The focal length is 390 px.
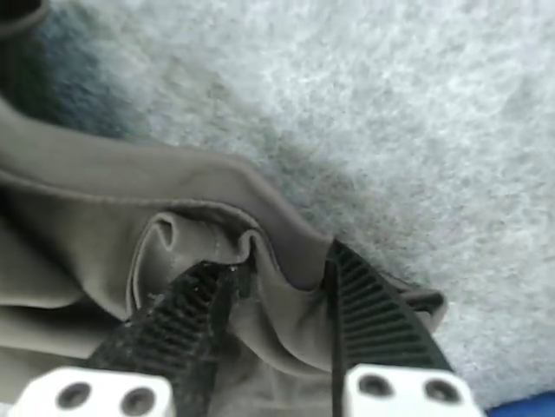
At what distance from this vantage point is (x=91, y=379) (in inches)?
2.94

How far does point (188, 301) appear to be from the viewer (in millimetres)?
102

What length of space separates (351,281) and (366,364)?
27mm

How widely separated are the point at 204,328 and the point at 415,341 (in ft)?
0.16

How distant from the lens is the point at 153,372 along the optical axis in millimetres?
81

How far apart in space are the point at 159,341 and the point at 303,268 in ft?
0.16

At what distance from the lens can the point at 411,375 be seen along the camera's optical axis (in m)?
0.08

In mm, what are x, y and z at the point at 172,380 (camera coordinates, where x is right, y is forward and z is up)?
(-20, 79, -35)

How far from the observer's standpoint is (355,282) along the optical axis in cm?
10.6

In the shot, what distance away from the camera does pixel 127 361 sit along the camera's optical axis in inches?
3.23

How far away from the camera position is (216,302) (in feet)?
0.35

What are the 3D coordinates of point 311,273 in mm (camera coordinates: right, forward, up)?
(12, 119, -21)

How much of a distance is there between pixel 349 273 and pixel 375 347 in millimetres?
26

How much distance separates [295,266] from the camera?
4.70 inches

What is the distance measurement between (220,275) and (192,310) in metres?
0.02

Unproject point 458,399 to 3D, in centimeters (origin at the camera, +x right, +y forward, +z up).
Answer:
(3.4, 7.3, -3.6)

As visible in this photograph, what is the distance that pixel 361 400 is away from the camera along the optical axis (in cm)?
7.2

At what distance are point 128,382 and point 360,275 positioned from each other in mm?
63
